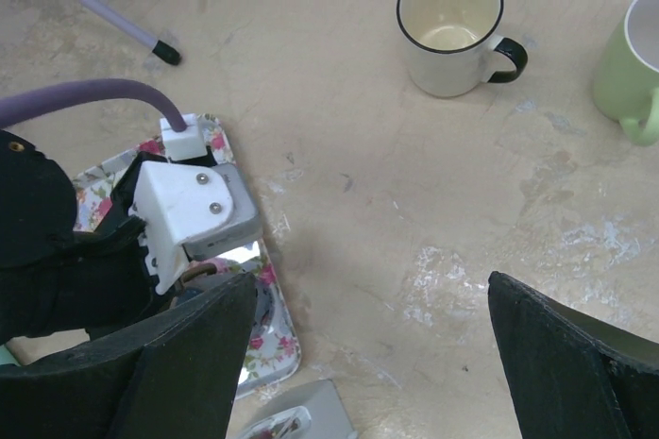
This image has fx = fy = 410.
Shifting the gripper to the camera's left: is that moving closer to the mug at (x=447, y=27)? no
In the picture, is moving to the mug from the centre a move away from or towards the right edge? towards
